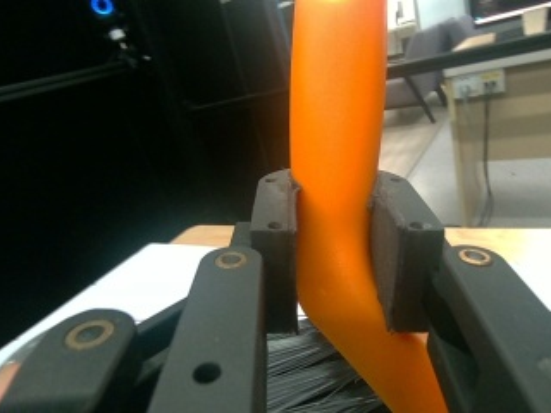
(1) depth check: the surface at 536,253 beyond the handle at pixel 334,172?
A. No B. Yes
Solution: B.
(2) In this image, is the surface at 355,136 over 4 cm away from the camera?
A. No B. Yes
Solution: B.
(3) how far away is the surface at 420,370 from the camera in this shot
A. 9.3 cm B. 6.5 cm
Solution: A.
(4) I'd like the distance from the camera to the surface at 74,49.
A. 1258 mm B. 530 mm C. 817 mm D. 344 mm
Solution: A.
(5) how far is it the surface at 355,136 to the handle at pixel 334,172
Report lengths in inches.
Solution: 0.4 in
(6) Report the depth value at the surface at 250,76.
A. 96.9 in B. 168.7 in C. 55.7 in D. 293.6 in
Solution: C.
